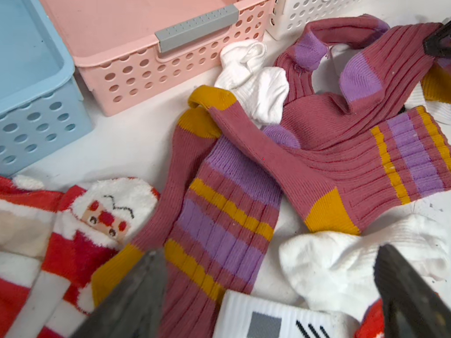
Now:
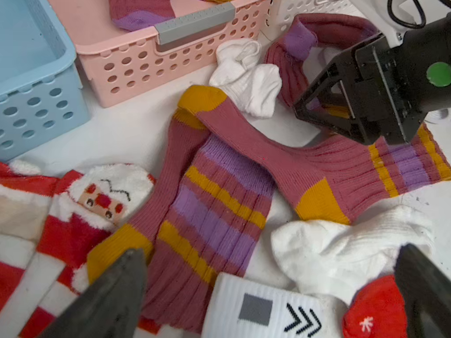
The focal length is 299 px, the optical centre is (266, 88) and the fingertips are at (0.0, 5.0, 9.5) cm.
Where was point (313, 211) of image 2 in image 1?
[322, 223]
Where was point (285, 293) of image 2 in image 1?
[294, 310]
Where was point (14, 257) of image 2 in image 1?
[20, 275]
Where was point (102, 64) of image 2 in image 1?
[103, 74]
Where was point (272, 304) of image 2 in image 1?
[281, 322]
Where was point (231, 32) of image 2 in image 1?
[235, 34]
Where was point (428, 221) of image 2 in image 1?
[443, 231]
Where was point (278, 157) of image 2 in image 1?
[288, 164]
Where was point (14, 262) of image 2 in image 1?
[20, 280]
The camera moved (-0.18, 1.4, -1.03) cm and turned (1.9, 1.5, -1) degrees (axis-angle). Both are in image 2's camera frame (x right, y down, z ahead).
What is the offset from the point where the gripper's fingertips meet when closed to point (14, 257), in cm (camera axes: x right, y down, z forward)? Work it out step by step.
Match in image 1: (20, 275)
Lens distortion: small
Without the rotation = (20, 275) rotated by (-1.9, -1.5, 1) degrees = (-3, 289)
Parallax in y = 289 - 257 = 32 px
Pixels from centre = 289 - 88 = 201 px
Depth = (focal length * move down - pixels from centre * move ahead) / parallax = (299 * 1.4 - 201 * (-1.03)) / 32 = (418.6 - (-207.03)) / 32 = 625.63 / 32 = 19.6 cm
Right of the camera: about -16.5 cm
Down from the camera: about 10.4 cm
From the fingertips = (right, down, depth) - fingertips = (-16.5, 10.4, 19.6) - (0.0, 5.0, 9.5) = (-16.5, 5.4, 10.1) cm
Between the fingers? no
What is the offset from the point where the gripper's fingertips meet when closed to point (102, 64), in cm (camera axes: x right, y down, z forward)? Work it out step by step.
Match in image 1: (103, 74)
Lens distortion: small
Without the rotation = (103, 74) rotated by (-1.9, -1.5, 1) degrees = (93, 81)
Parallax in y = 81 - 64 = 17 px
Pixels from centre = 81 - 88 = -7 px
Depth = (focal length * move down - pixels from centre * move ahead) / parallax = (299 * 1.4 - (-7) * (-1.03)) / 17 = (418.6 - 7.21) / 17 = 411.39 / 17 = 24.2 cm
Right of the camera = (x - centre x) * depth / focal length = (102 - 266) * 24.2 / 299 = -13.3 cm
Down from the camera = (y - centre y) * depth / focal length = (64 - 88) * 24.2 / 299 = -1.9 cm
From the fingertips = (right, down, depth) - fingertips = (-13.3, -1.9, 24.2) - (0.0, 5.0, 9.5) = (-13.3, -6.9, 14.7) cm
Between the fingers? no
